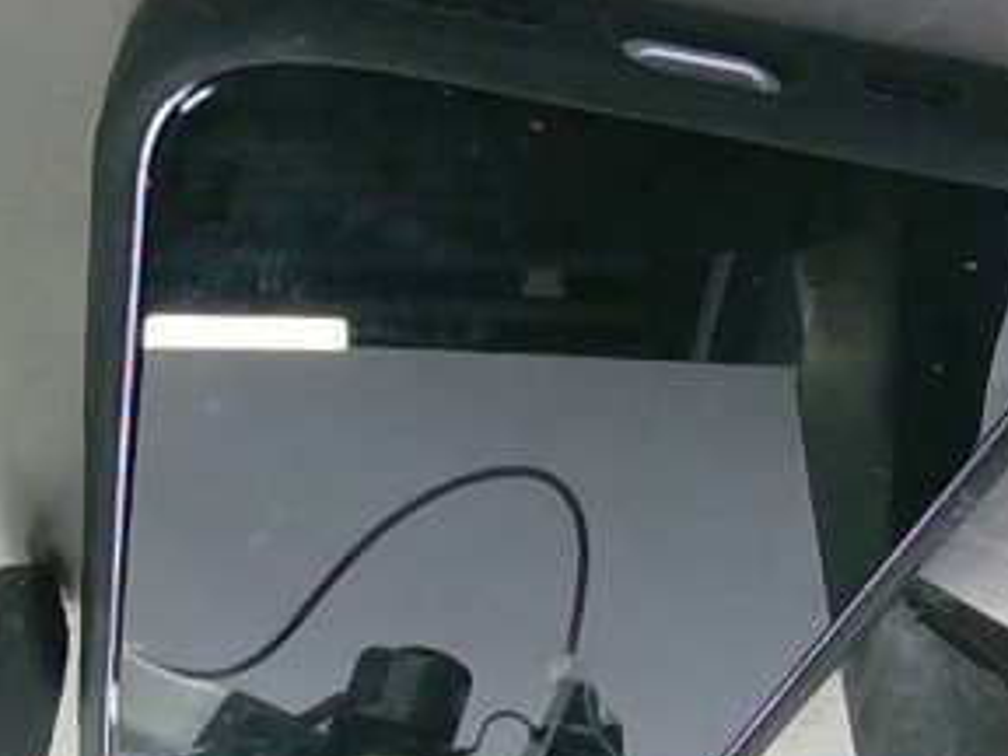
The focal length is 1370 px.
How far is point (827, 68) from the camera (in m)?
0.09
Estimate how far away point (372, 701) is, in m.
0.15
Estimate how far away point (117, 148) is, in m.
0.10
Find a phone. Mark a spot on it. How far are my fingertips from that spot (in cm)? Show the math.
Where the fingertips would meet: at (443, 595), depth ≈ 14.9 cm
Phone: at (568, 337), depth ≈ 10.8 cm
Ahead = object depth - fingertip depth = 10.8 - 14.9 = -4.1 cm
Right of the fingertips ≈ 1.0 cm
Down from the fingertips ≈ -2.6 cm
Straight-line distance = √(ahead² + right² + down²) = √((-4.1)² + 1.0² + (-2.6)²) = 5.0 cm
